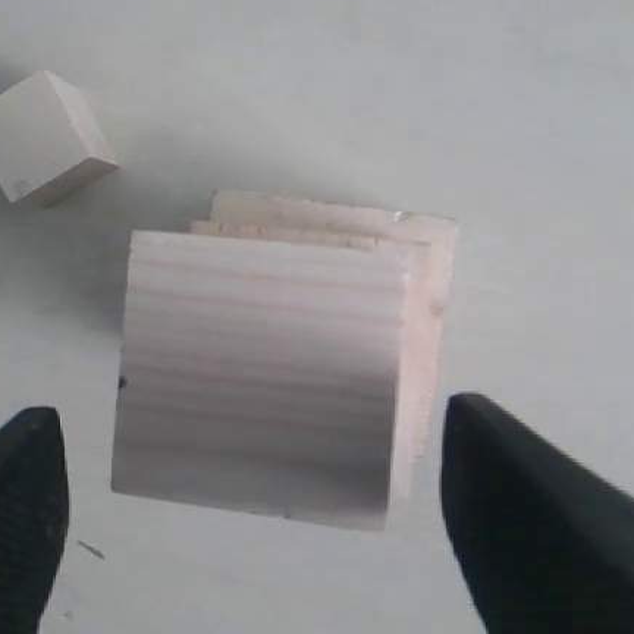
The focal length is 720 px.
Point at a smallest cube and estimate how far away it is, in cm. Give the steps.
Pixel: (40, 138)
Edges: (11, 86), (71, 193)
Span in pixels = √((71 - 11)² + (193 - 86)²) = 123 px
True span ≈ 5.0 cm
Distance = focal length · true span / span in pixels = 720 · 5.0 / 123 = 29.3 cm
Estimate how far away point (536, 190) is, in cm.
30.1
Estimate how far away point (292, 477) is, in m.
0.131
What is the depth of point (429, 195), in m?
0.307
